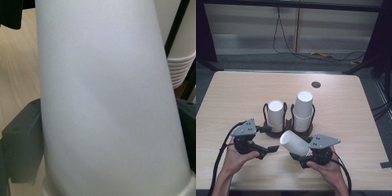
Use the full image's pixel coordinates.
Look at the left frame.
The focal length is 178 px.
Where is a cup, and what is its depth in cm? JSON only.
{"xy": [109, 101], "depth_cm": 6.2}
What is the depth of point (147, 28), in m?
0.07
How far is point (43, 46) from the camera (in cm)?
7.1
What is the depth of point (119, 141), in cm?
6.1
